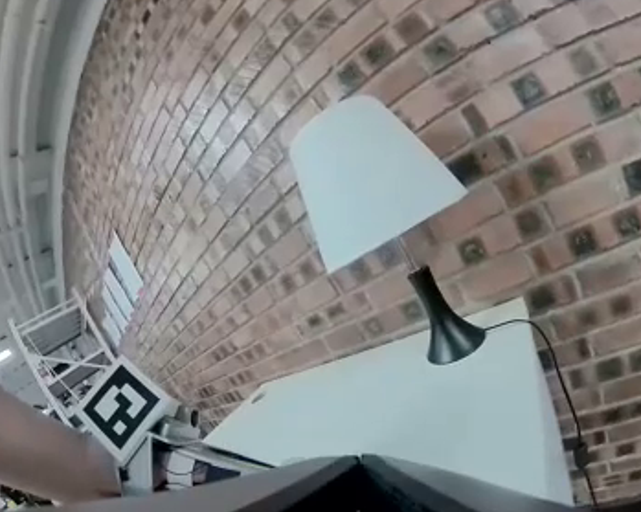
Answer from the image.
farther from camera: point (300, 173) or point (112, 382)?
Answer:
point (300, 173)
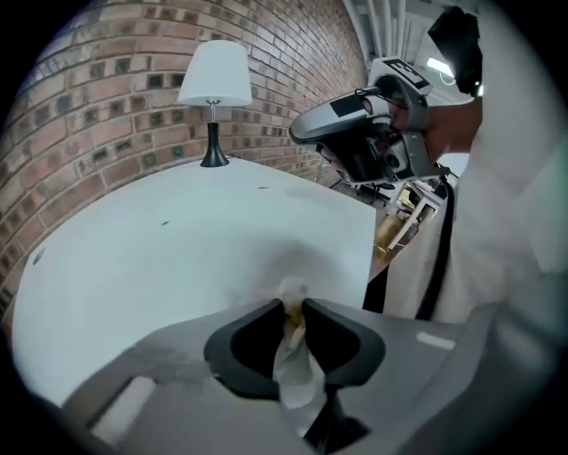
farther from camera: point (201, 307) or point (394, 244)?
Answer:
point (394, 244)
